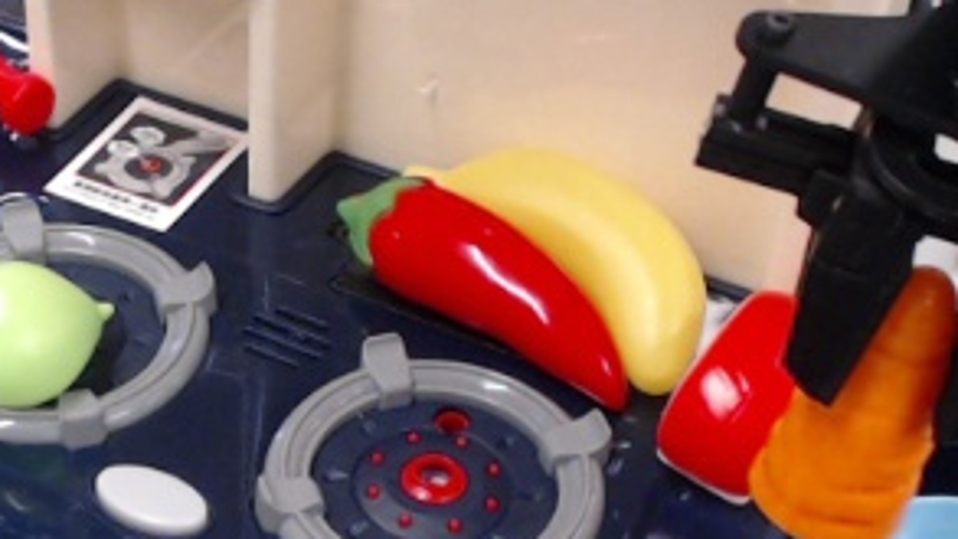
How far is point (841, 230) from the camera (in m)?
0.34
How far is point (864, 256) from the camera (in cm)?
34.4
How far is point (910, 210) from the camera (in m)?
0.34
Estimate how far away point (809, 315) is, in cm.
35.8
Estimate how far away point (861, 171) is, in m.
0.34
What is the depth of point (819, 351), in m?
0.36
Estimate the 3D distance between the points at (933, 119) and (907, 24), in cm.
2.4
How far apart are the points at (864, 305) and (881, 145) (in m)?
0.03
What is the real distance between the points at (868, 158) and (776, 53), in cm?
2.5
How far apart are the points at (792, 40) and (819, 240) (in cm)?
3.5
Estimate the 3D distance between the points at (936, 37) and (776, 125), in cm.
3.0
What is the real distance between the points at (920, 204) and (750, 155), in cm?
3.0
